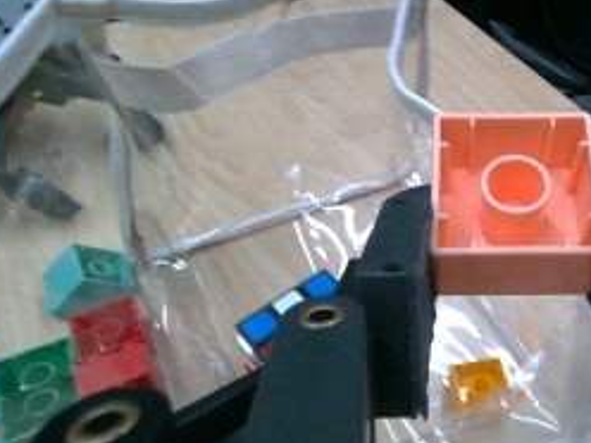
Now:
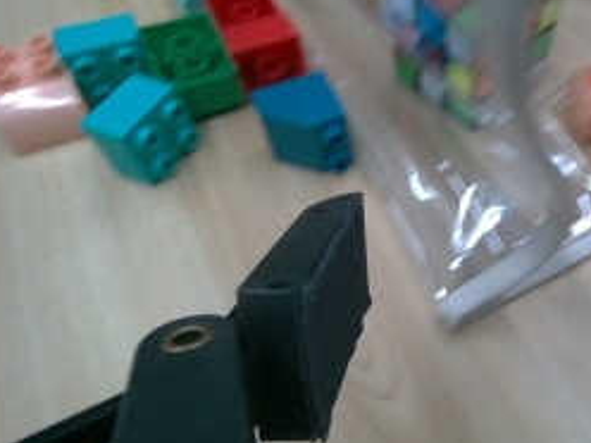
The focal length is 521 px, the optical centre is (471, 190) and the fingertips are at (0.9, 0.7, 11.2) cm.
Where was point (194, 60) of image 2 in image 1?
[44, 395]
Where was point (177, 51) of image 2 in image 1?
[31, 384]
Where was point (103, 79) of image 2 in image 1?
out of view
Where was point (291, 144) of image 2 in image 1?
out of view
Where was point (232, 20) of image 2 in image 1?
[91, 347]
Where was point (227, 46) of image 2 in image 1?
[79, 382]
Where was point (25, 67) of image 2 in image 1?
out of view
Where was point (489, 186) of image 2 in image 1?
out of view
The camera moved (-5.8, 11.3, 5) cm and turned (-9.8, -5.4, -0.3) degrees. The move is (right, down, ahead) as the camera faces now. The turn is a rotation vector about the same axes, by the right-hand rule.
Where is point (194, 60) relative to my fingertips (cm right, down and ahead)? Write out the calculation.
In image 1: (44, 395)
Lens distortion: small
With the camera's turn undone = (44, 395) rotated by (9.8, 5.4, 0.3) degrees = (137, 286)
Parallax in y = 286 - 60 = 226 px
Pixels from centre = 286 - 190 = 96 px
Depth = (focal length * move down - pixels from centre * move ahead) / parallax = (521 * 11.3 - 96 * 5) / 226 = (5887.3 - 480) / 226 = 5407.3 / 226 = 23.9 cm
Right of the camera = (x - centre x) * depth / focal length = (194 - 471) * 23.9 / 521 = -12.7 cm
Down from the camera = (y - centre y) * depth / focal length = (60 - 190) * 23.9 / 521 = -6.0 cm
From the fingertips = (right, down, depth) - fingertips = (-12.7, -6.0, 23.9) - (0.9, 0.7, 11.2) = (-13.6, -6.7, 12.7) cm
If I closed now, would that point be between the fingertips? no
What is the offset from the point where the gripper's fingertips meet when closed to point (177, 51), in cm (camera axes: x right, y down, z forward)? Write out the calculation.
In image 1: (31, 384)
Lens distortion: small
With the camera's turn undone = (31, 384) rotated by (9.8, 5.4, 0.3) degrees = (125, 276)
Parallax in y = 276 - 51 = 225 px
Pixels from centre = 276 - 190 = 86 px
Depth = (focal length * move down - pixels from centre * move ahead) / parallax = (521 * 11.3 - 86 * 5) / 225 = (5887.3 - 430) / 225 = 5457.3 / 225 = 24.3 cm
Right of the camera = (x - centre x) * depth / focal length = (177 - 471) * 24.3 / 521 = -13.7 cm
Down from the camera = (y - centre y) * depth / focal length = (51 - 190) * 24.3 / 521 = -6.5 cm
From the fingertips = (right, down, depth) - fingertips = (-13.7, -6.5, 24.3) - (0.9, 0.7, 11.2) = (-14.6, -7.2, 13.1) cm
If I closed now, would that point be between the fingertips? no
